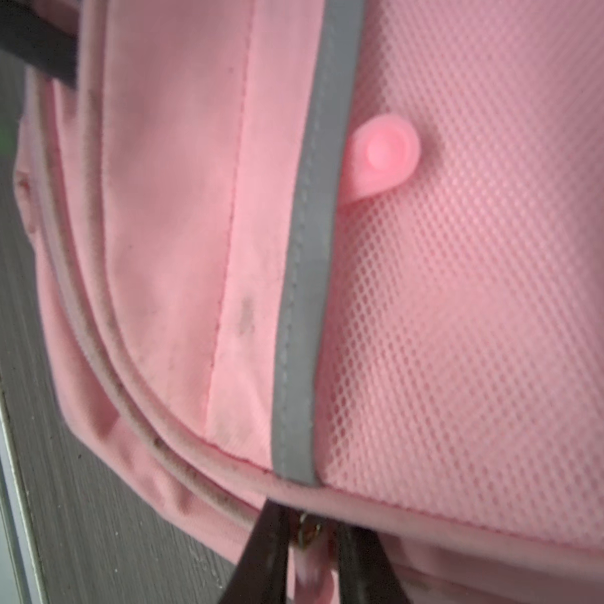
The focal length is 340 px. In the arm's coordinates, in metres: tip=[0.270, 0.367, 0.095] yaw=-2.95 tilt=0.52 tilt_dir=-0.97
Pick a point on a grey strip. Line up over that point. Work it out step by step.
Grey strip: pixel (332, 93)
Going straight down, the gripper lands at: (315, 497)
Offset right in the image ~ 0.011 m
Offset up in the image ~ 0.085 m
Image right, in the arm's axes = (cos(yaw), sin(yaw)) = (cos(-2.95), sin(-2.95)) = (-0.982, -0.190)
Image up, in the arm's axes = (-sin(yaw), cos(yaw)) = (0.190, -0.982)
Move = offset right * image right + offset up * image up = 0.011 * (-0.982, -0.190) + 0.085 * (0.190, -0.982) = (0.005, -0.086) m
New position = tip + move = (0.270, 0.367) + (0.005, -0.086) = (0.275, 0.281) m
Length of the move = sqrt(0.005**2 + (-0.086)**2) = 0.086 m
Already lined up (within 0.02 m)? 0.086 >= 0.02, so no
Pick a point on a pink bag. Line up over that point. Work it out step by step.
Pink bag: pixel (429, 267)
Going straight down, the gripper lands at: (315, 497)
Offset right in the image ~ 0.028 m
Offset up in the image ~ 0.057 m
Image right, in the arm's axes = (cos(yaw), sin(yaw)) = (cos(-2.95), sin(-2.95)) = (-0.982, -0.190)
Image up, in the arm's axes = (-sin(yaw), cos(yaw)) = (0.190, -0.982)
Move = offset right * image right + offset up * image up = 0.028 * (-0.982, -0.190) + 0.057 * (0.190, -0.982) = (-0.017, -0.061) m
New position = tip + move = (0.270, 0.367) + (-0.017, -0.061) = (0.253, 0.306) m
Length of the move = sqrt((-0.017)**2 + (-0.061)**2) = 0.063 m
Already lined up (within 0.02 m)? 0.063 >= 0.02, so no
